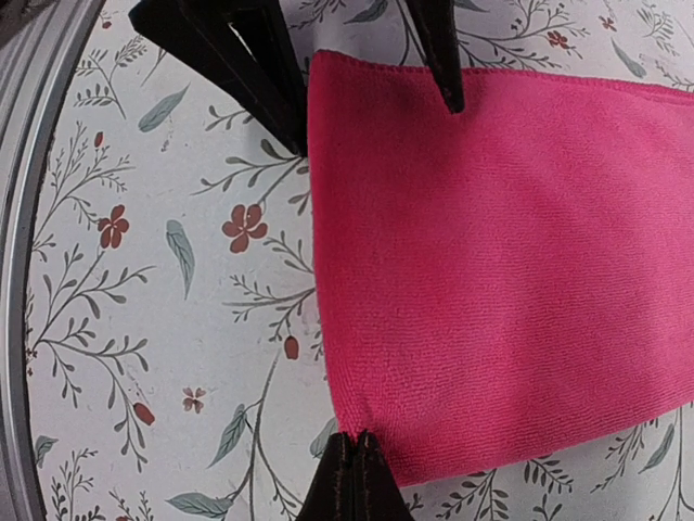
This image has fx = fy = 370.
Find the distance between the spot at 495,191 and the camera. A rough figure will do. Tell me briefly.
Close to 0.12 m.
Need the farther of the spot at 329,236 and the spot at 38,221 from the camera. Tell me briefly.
Probably the spot at 38,221.
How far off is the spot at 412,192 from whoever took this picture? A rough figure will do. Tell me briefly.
Close to 0.12 m.
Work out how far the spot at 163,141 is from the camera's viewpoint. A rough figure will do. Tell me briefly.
Depth: 0.14 m.
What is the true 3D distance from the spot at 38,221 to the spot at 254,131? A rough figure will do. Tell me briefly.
The distance is about 0.12 m.
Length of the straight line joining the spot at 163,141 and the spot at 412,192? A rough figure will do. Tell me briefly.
About 0.11 m apart.
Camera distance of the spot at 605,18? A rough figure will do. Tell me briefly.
Looks like 0.15 m.
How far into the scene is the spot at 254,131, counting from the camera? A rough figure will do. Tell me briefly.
Close to 0.14 m.
